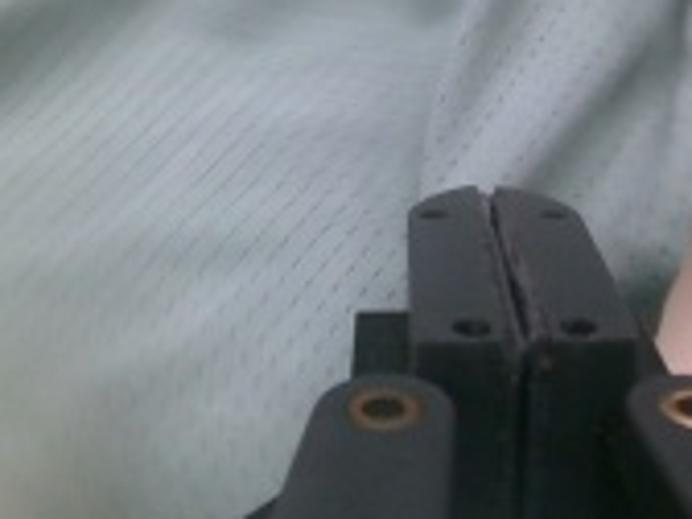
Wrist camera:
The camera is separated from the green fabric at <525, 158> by 119 mm.
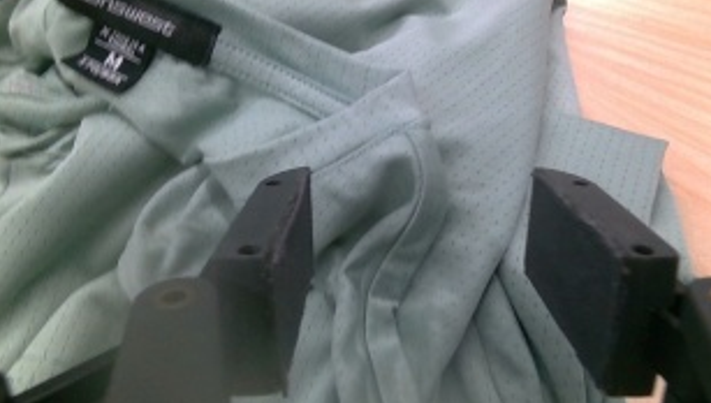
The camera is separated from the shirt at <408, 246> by 123 mm.
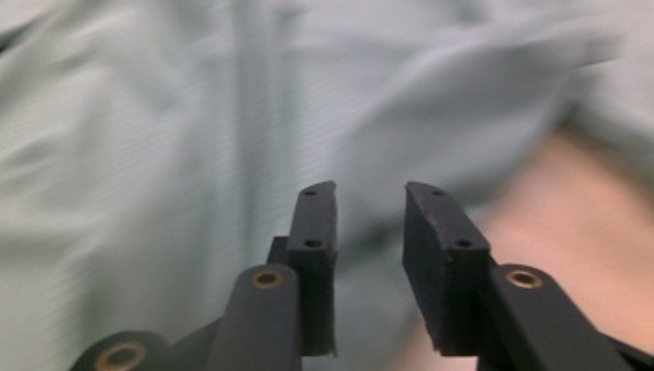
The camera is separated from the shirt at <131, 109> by 164 mm.
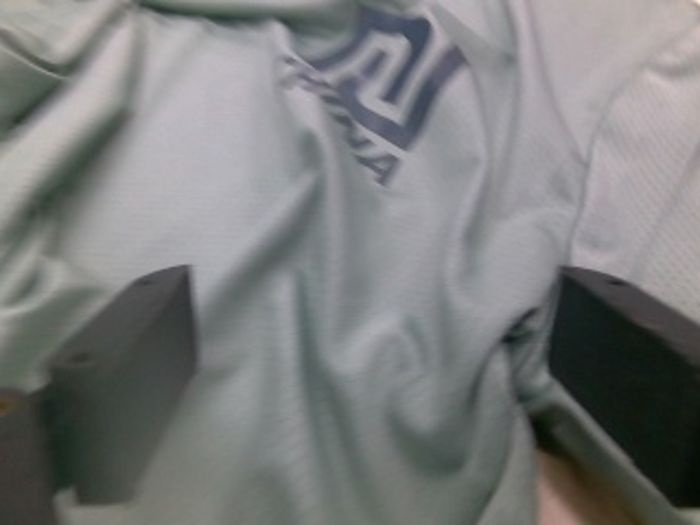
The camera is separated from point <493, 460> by 114 mm.
